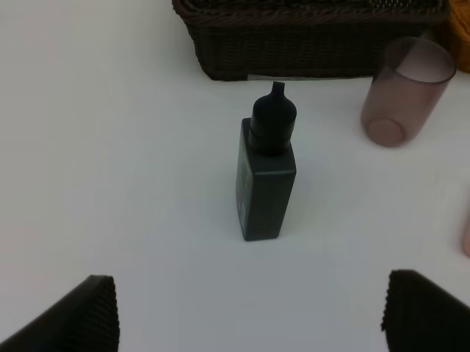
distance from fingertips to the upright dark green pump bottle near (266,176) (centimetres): 21
